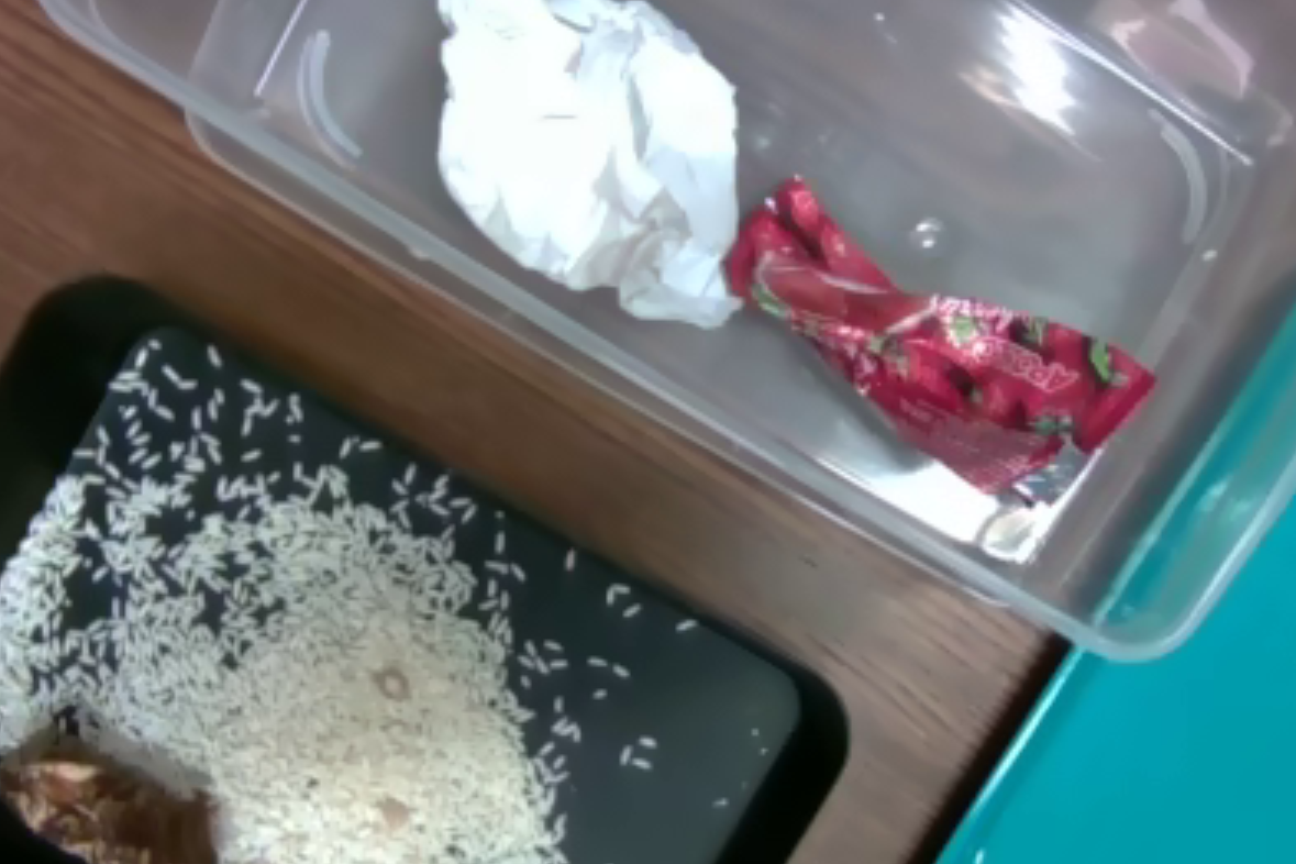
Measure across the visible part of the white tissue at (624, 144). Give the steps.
Physical size ≈ 8.4 cm
Opposite edges: (441, 150), (734, 142)
Apparent size = √((734 − 441)² + (150 − 142)²) = 293 px
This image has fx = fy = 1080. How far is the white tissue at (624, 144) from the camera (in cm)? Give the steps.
Depth = focal length × physical size / apparent size = 1080 × 8.4 / 293 = 31.0 cm
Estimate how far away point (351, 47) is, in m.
0.332
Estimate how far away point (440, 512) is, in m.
0.349
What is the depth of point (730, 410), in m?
0.352
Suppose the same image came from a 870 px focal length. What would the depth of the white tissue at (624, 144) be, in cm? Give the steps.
Depth = focal length × physical size / apparent size = 870 × 8.4 / 293 = 24.9 cm
